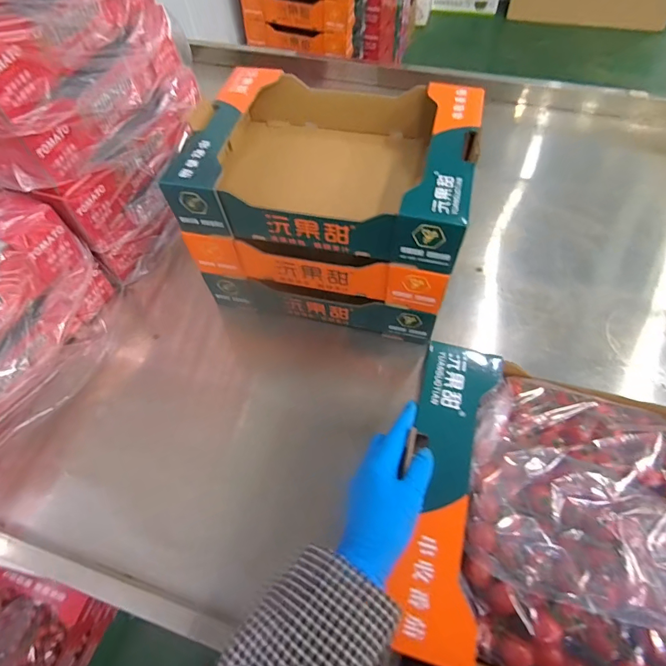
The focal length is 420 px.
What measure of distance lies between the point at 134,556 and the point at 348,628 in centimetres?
39.0

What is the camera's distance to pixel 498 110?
127.6cm

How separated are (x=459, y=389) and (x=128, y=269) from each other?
2.204 feet

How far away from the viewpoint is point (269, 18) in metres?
1.668

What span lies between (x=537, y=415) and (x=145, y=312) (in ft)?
2.600

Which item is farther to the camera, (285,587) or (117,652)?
(117,652)

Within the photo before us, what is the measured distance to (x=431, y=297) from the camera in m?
0.602

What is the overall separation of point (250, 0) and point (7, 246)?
157.9 cm

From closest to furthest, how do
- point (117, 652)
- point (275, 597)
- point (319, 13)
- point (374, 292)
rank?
1. point (275, 597)
2. point (374, 292)
3. point (117, 652)
4. point (319, 13)

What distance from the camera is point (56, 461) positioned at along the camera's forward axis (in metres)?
0.726

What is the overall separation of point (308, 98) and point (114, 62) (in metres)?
0.320

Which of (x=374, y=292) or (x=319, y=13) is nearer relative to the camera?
(x=374, y=292)

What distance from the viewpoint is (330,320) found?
0.732 metres

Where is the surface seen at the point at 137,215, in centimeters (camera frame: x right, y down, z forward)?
(-36.6, -21.9, 78.9)

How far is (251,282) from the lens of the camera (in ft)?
2.303

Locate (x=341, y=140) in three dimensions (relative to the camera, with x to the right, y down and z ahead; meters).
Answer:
(0.014, -0.332, 0.726)

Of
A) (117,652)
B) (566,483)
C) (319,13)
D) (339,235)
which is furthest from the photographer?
(319,13)

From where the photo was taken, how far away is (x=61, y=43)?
60.0cm

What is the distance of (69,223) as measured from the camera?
0.673 meters

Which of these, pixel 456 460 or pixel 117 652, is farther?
pixel 117 652

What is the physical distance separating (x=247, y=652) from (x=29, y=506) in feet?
1.984

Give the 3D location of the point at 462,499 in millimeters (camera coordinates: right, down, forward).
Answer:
(120, 154, 389)

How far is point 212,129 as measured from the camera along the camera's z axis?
0.603 m
